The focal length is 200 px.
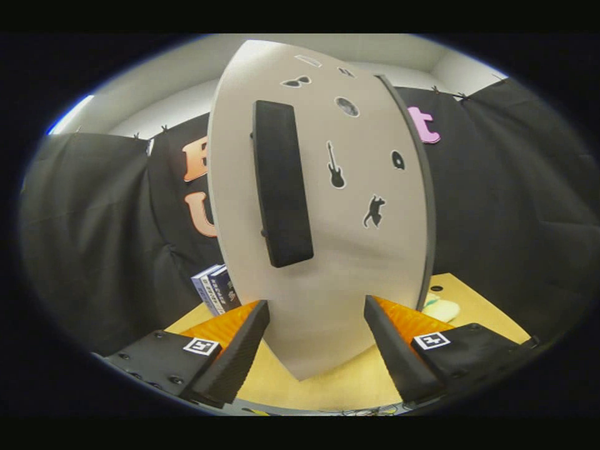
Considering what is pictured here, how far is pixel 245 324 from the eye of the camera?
0.11 meters

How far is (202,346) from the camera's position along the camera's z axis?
0.07m

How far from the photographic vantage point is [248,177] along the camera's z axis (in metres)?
0.14

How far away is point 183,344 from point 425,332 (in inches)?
4.67

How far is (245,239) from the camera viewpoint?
0.14 metres

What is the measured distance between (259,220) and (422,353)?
5.43 inches

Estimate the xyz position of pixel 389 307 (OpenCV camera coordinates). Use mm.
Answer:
(60, 64, 119)

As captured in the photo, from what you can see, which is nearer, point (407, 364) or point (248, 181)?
point (407, 364)

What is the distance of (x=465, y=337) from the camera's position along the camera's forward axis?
0.06 metres

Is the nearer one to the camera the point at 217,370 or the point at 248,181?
the point at 217,370

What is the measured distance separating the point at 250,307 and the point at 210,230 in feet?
2.62

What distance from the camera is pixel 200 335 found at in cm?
8.4

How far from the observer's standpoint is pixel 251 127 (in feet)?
0.47

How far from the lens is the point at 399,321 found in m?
0.10

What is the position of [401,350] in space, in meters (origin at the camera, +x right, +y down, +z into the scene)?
(0.045, 0.064, 0.067)

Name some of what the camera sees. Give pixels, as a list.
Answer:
- yellow table [339, 381]

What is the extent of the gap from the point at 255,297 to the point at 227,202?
84 millimetres

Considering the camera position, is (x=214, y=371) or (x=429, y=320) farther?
(x=429, y=320)
